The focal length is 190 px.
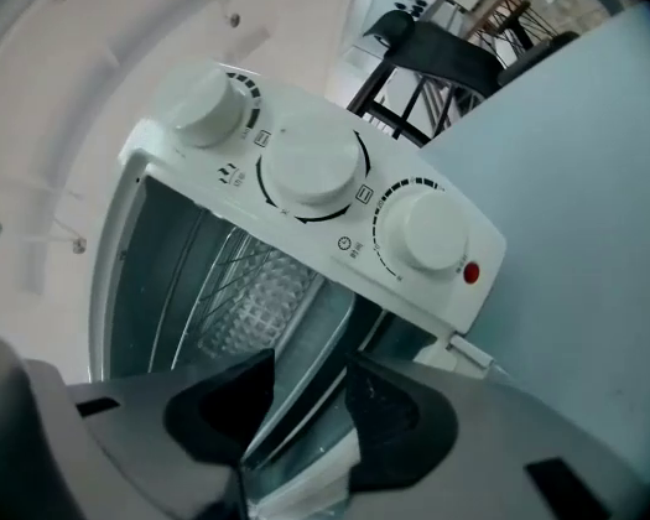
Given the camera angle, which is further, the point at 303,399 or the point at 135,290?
the point at 303,399

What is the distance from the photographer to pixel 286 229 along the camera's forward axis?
0.283 feet

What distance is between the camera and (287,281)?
344 mm

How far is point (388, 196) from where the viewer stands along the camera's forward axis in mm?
87

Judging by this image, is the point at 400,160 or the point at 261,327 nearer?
the point at 400,160

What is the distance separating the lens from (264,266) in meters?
0.34

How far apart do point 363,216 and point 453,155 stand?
321mm

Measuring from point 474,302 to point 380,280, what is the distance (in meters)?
0.07

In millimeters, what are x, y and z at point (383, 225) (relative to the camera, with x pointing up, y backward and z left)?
(16, -88, -28)

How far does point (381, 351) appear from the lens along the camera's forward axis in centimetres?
16.0

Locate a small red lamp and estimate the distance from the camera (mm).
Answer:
(472, 270), 98 mm

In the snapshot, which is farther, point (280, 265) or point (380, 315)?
point (280, 265)

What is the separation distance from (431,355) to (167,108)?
0.21m

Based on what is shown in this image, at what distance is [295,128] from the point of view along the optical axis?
0.216ft

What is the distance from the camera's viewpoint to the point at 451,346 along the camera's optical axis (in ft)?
0.34

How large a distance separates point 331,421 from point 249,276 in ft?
0.88

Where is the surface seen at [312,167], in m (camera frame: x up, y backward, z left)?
(0.037, -0.069, 0.004)

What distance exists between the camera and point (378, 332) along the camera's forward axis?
168 millimetres

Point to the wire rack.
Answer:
(228,279)
